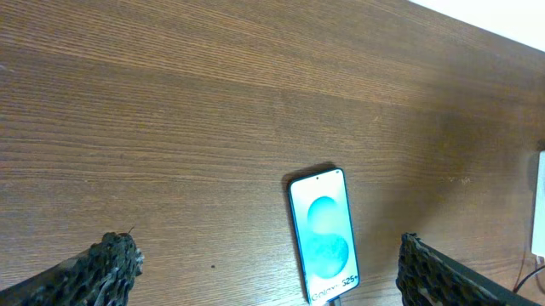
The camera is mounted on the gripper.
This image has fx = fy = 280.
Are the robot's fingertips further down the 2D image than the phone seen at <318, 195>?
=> Yes.
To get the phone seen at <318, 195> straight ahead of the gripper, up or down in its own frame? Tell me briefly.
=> It's down in the gripper's frame.
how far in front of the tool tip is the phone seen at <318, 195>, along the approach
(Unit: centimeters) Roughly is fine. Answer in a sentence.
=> Along where the gripper points, the separation between its tips and the phone seen at <318, 195> is 19 cm.
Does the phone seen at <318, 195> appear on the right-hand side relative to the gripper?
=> Yes.
